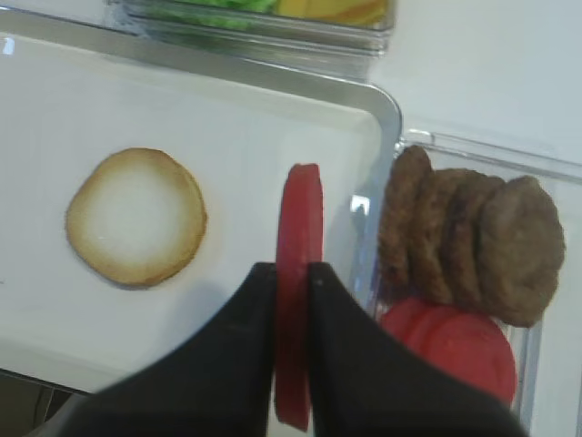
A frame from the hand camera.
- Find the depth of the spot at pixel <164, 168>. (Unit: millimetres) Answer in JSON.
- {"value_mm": 320}
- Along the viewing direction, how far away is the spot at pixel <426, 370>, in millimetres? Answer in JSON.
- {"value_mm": 68}
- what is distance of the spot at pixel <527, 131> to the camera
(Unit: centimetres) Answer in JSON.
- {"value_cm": 34.3}
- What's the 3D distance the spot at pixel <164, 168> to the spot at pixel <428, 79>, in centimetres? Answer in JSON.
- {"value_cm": 21.5}
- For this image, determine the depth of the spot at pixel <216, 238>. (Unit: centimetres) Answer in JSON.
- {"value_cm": 32.8}
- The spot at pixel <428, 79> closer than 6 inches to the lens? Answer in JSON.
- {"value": false}
